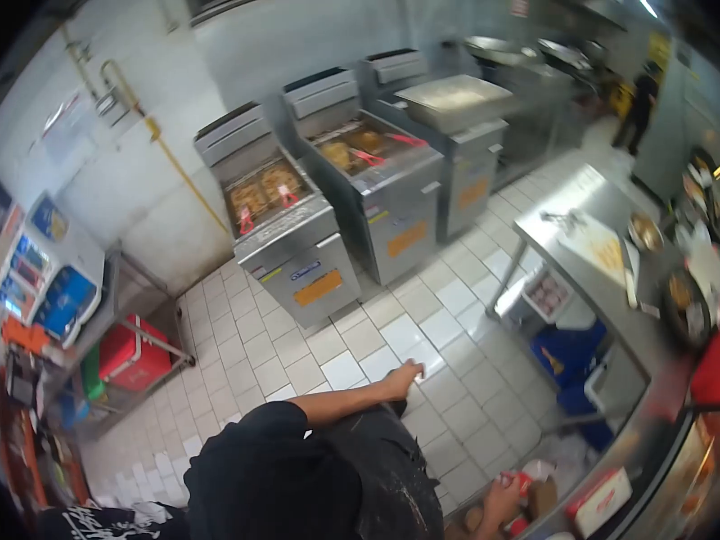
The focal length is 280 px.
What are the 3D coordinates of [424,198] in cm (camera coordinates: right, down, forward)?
(28.2, -31.5, 116.8)

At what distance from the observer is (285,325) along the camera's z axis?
1.62 metres

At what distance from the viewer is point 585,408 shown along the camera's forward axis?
0.82 meters

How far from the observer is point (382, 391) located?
0.54 m

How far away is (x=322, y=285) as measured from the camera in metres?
1.22

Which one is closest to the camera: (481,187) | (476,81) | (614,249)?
(614,249)

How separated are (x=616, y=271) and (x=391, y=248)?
982mm

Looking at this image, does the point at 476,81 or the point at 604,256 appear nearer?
the point at 604,256

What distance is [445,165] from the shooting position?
109.7cm

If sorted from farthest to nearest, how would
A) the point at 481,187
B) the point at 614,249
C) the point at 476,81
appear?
the point at 481,187 > the point at 476,81 > the point at 614,249

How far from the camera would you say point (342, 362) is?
56.35 inches

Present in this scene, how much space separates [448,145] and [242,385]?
1.65 metres

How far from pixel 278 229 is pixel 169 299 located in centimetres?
125.4

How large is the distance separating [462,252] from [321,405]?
1.41 metres

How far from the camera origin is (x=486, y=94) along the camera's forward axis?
1.04m

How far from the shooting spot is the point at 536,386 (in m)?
1.07

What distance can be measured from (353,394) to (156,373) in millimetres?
1514

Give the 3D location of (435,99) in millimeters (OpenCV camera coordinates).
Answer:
(326, -761, 1032)

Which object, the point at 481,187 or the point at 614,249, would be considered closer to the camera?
the point at 614,249

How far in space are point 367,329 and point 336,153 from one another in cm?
93.2

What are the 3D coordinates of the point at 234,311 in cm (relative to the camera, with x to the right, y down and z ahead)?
(-84.1, 26.7, 170.0)

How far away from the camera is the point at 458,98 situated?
101.5 centimetres

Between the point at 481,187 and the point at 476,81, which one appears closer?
the point at 476,81
